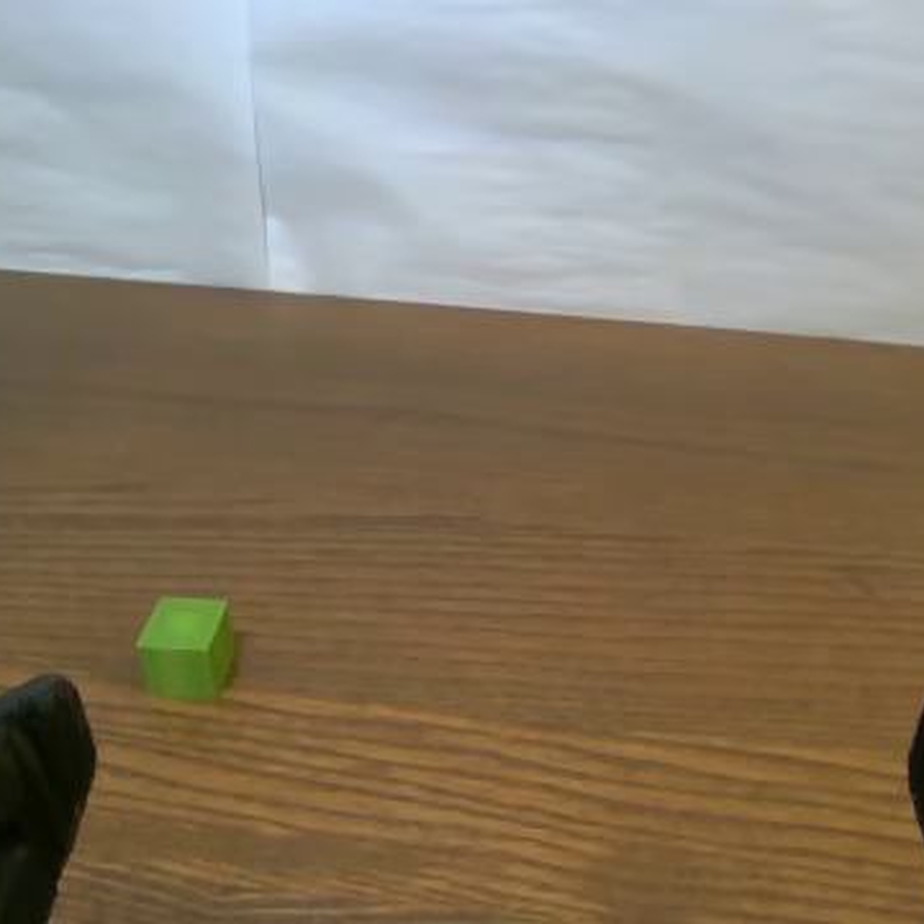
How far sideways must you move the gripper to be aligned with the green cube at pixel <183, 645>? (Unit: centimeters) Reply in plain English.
For the fingers to line up with the green cube at pixel <183, 645>, the hand should shift 11.7 cm to the left.
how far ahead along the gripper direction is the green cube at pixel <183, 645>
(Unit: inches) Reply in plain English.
The remaining forward travel before the fingers are even with the green cube at pixel <183, 645> is 6.4 in.
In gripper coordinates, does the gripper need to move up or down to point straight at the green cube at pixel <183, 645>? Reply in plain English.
In the tool frame, pointing straight at the green cube at pixel <183, 645> requires the gripper to move down.
